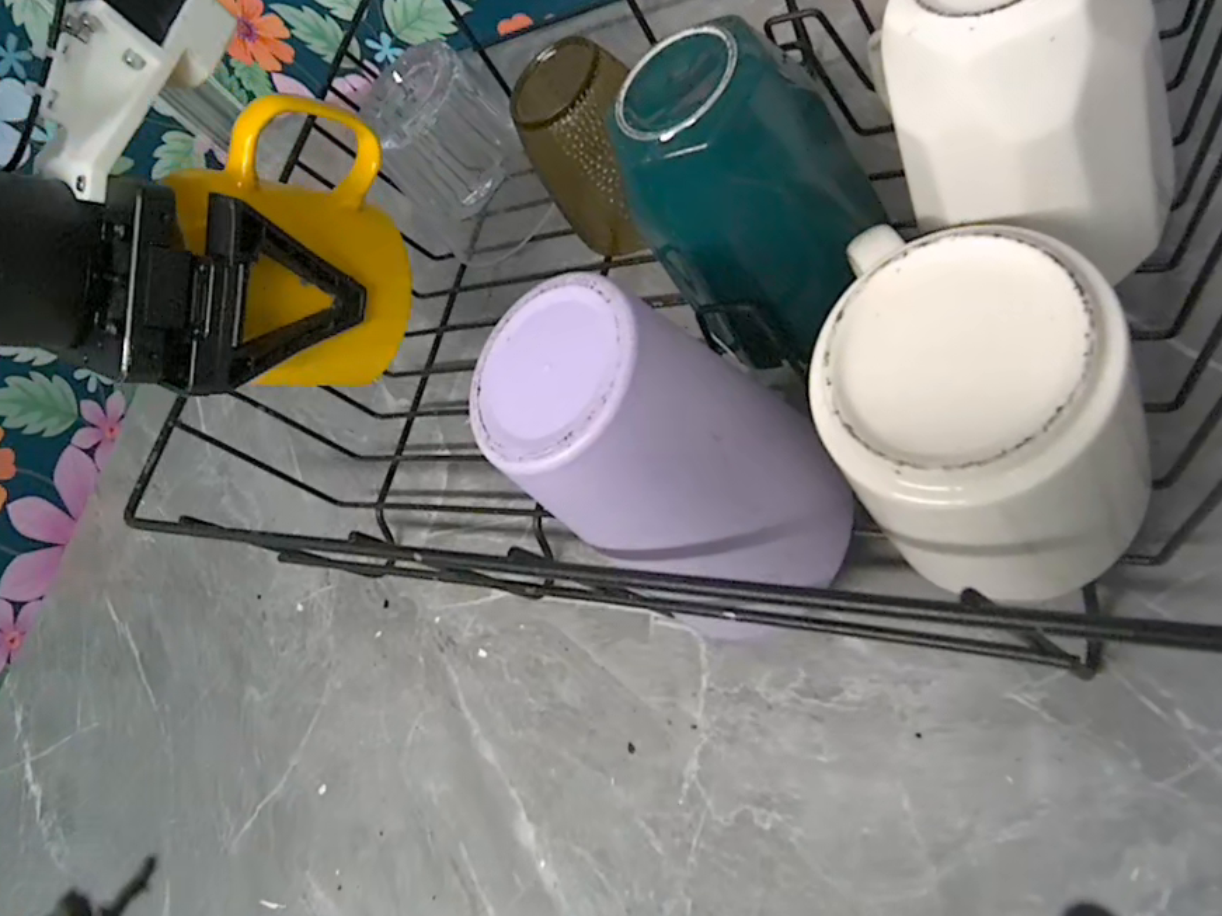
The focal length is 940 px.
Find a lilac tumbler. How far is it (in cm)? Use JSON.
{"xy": [689, 474], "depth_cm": 27.6}
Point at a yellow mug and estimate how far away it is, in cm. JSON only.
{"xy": [352, 236], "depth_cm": 40.1}
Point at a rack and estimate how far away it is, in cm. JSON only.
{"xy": [333, 446], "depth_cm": 52.8}
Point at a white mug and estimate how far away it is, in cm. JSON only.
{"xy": [1016, 25], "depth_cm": 25.7}
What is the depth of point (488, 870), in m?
0.390
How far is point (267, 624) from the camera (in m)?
0.543
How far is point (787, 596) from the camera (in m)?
0.251
